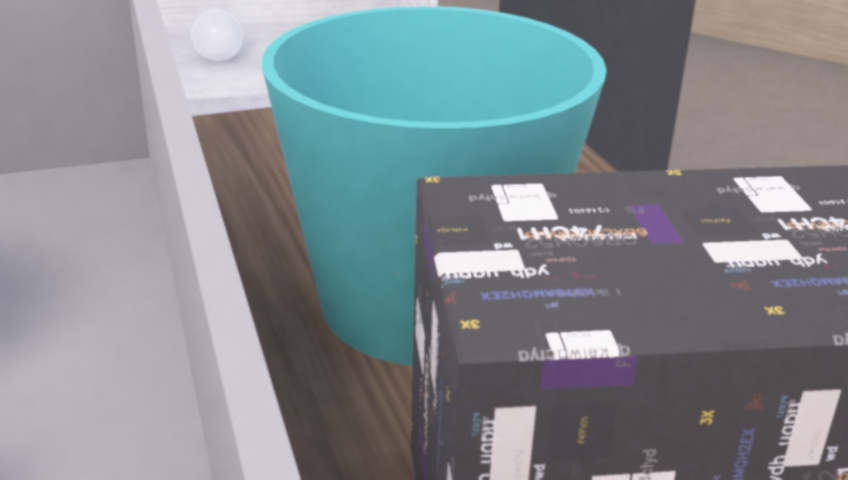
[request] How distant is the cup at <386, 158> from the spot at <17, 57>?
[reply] 176 millimetres.
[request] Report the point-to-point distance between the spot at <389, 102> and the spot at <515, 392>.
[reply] 161 millimetres.
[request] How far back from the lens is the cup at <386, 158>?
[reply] 226 millimetres.
